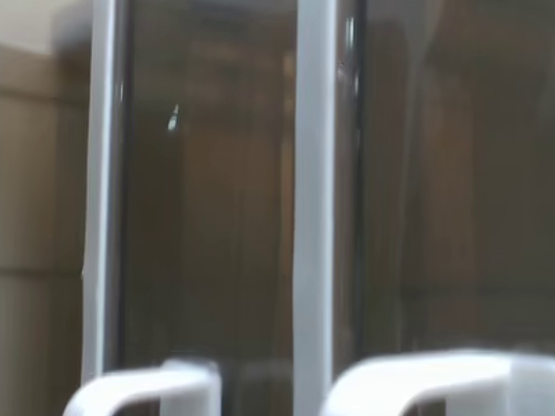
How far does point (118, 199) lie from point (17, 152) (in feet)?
0.29

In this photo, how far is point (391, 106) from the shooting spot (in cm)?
17.6

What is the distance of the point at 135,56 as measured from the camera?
0.836 ft

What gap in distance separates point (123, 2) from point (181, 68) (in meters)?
0.04

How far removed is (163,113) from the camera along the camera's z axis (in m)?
0.24

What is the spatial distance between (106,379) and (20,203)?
0.14 meters

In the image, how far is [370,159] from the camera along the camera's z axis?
175 mm

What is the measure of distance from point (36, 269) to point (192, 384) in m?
0.14

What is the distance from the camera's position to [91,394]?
194mm

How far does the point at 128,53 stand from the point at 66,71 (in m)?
0.08

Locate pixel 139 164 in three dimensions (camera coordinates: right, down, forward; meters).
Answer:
(-0.040, -0.013, 0.246)

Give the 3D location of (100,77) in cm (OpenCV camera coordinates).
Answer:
(-5.3, -4.0, 25.3)

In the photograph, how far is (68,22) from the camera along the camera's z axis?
31.1 centimetres

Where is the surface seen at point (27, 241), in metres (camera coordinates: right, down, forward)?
(-0.096, 0.013, 0.320)

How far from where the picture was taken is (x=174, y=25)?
0.792 ft

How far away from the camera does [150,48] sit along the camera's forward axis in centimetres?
24.9

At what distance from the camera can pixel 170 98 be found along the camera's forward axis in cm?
24.0

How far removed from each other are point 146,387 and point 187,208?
52 mm
